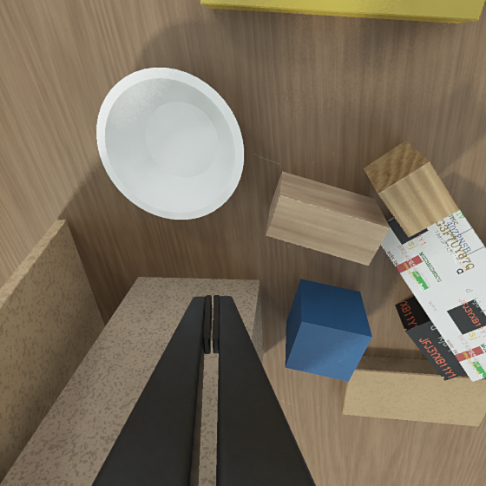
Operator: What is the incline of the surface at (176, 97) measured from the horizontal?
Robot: About 48 deg.
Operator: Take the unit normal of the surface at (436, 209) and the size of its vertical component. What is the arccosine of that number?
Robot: About 0 deg.
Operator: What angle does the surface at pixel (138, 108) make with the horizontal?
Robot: About 53 deg.
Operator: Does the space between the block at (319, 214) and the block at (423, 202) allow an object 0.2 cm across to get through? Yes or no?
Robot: Yes.
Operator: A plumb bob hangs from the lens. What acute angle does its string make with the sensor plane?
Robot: About 59 deg.
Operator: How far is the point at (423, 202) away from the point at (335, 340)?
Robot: About 9.5 cm.
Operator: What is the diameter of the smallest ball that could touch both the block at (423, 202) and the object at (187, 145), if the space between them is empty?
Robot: About 6.6 cm.
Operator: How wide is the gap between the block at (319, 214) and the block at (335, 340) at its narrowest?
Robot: About 4.4 cm.
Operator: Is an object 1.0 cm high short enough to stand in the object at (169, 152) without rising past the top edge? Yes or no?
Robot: Yes.
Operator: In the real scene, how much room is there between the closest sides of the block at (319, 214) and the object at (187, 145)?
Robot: About 2.2 cm.
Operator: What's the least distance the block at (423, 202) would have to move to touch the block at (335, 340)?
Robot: About 6.6 cm.
